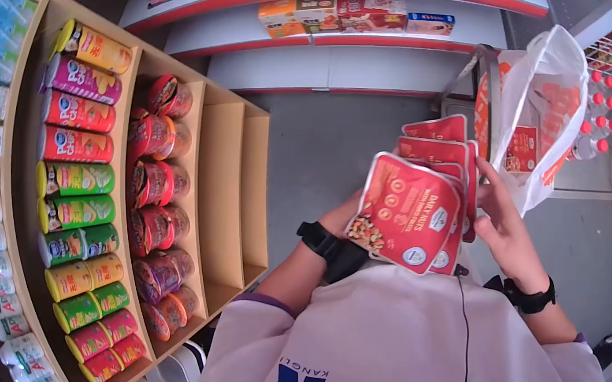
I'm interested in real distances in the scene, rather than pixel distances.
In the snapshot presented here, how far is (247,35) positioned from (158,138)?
0.479 meters

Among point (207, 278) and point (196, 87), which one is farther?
point (207, 278)

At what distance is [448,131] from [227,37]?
893 mm

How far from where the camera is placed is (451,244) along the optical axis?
28.4cm

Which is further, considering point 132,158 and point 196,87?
point 196,87

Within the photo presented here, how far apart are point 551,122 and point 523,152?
134mm

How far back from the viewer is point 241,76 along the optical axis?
132.9 centimetres

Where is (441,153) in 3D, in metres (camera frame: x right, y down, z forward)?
(0.165, -0.044, 0.298)

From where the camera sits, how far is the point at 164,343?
67.1 centimetres

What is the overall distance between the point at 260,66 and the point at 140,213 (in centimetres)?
95.7

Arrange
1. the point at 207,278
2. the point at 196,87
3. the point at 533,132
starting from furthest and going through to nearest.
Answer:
the point at 207,278 > the point at 196,87 > the point at 533,132

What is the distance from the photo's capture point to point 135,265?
67.1cm

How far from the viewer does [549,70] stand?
366 millimetres

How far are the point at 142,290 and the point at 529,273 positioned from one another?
90.2 centimetres

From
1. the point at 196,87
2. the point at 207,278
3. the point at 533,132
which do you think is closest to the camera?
the point at 533,132

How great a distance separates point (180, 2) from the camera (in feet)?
1.998

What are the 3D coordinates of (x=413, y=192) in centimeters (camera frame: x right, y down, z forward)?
(11.5, 0.4, 27.6)

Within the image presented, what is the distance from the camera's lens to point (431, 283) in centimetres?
29.5

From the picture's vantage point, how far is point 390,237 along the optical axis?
0.306 m

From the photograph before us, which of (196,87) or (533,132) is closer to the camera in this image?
(533,132)

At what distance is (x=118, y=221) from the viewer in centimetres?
52.9

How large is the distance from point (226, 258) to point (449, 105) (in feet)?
3.793

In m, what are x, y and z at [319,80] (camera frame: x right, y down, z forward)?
(0.055, -0.515, 1.193)
